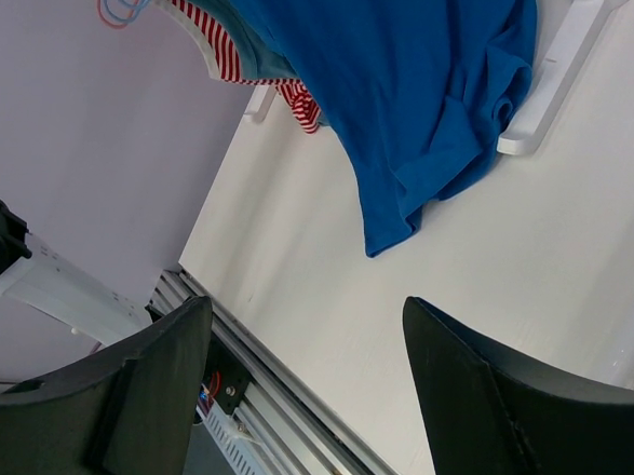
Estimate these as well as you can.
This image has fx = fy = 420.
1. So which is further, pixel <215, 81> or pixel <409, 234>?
pixel <215, 81>
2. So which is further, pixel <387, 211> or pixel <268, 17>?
pixel <387, 211>
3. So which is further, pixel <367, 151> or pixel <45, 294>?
pixel <367, 151>
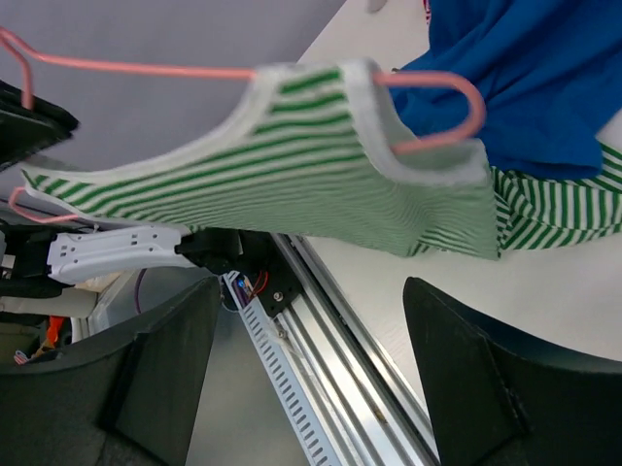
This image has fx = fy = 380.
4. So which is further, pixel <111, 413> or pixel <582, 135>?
pixel <582, 135>
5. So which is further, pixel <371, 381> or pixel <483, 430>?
pixel <371, 381>
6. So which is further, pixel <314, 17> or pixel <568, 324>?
pixel <314, 17>
